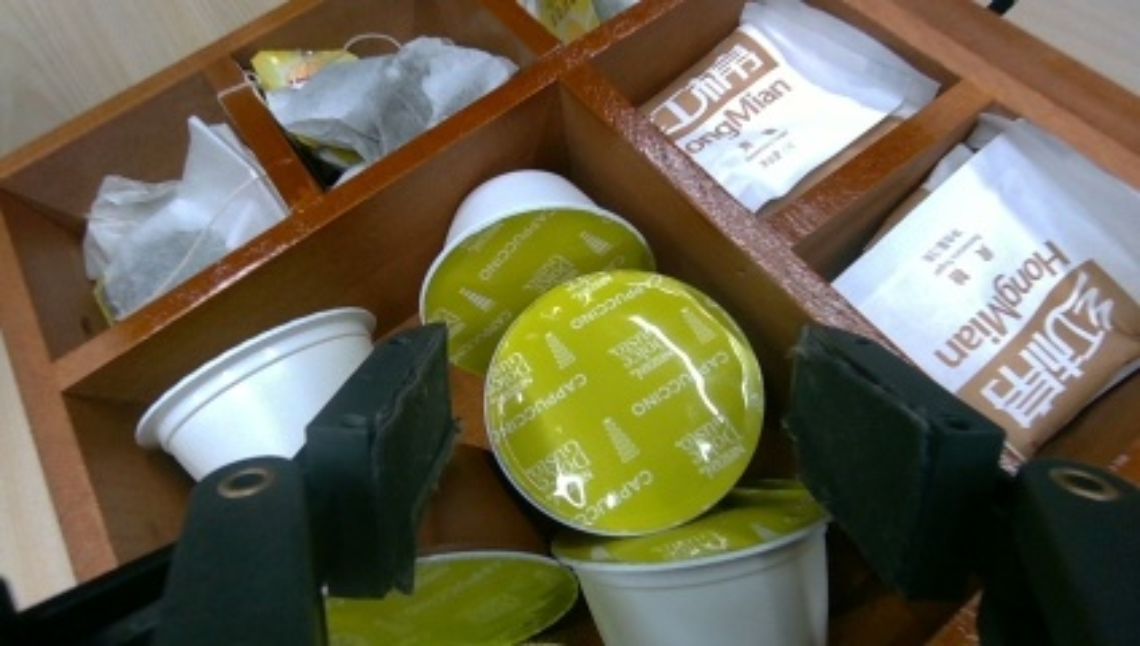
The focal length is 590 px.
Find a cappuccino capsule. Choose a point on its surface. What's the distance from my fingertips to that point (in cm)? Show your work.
Where the fingertips would meet: pixel (615, 356), depth ≈ 11.2 cm
Cappuccino capsule: pixel (622, 399), depth ≈ 10.8 cm
Forward = object depth - fingertip depth = 10.8 - 11.2 = -0.4 cm
Right of the fingertips ≈ 0.1 cm
Down from the fingertips ≈ 0.8 cm
Straight-line distance = √(forward² + right² + down²) = √((-0.4)² + 0.1² + 0.8²) = 0.9 cm
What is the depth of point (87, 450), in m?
0.106
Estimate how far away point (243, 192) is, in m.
0.134
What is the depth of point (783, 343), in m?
0.111
